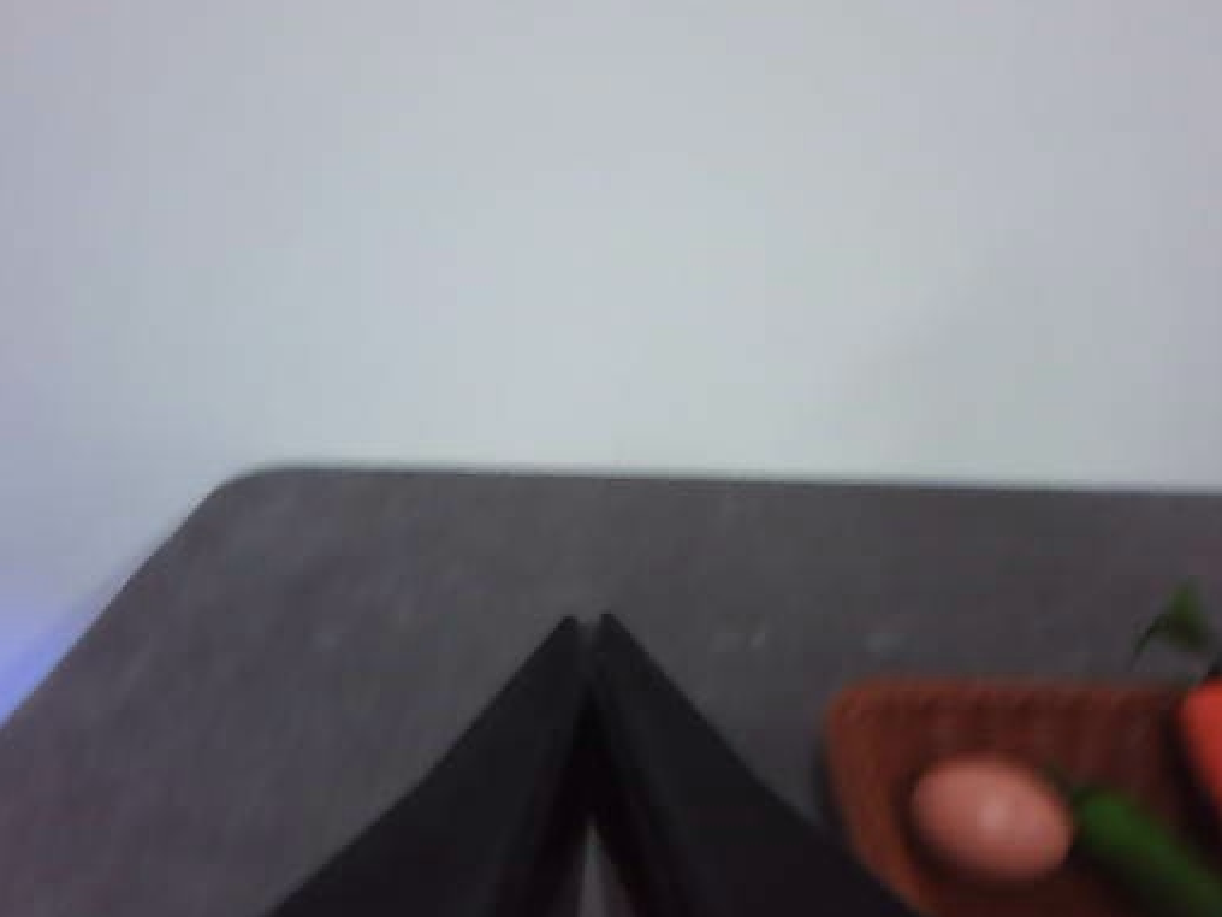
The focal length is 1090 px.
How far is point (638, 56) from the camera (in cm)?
69.2
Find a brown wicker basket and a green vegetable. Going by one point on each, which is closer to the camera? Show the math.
Brown wicker basket: at (1110, 732), depth: about 46.3 cm
Green vegetable: at (1141, 853), depth: about 40.3 cm
Comparison: 40.3 < 46.3
Answer: green vegetable
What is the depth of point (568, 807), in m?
0.103
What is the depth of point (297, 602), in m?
0.644
